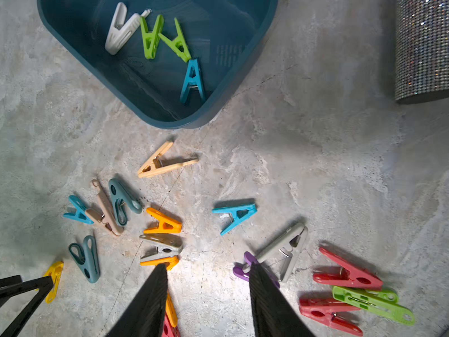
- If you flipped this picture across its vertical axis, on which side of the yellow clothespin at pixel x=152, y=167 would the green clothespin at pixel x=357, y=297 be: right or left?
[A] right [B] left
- B
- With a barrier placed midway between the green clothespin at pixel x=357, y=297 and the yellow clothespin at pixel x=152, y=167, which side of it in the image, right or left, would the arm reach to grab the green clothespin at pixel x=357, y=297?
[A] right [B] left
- A
